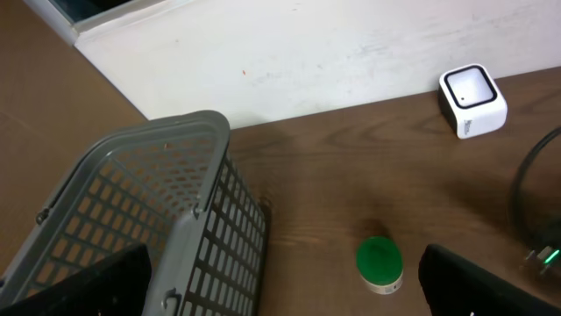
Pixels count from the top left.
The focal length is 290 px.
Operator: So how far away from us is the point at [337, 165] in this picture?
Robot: around 24.8 in
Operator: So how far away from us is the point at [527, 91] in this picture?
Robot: around 22.6 in
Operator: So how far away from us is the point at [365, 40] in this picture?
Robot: around 22.8 in
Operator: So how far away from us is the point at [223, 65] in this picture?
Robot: around 26.1 in
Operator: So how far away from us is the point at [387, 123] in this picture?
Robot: around 25.6 in
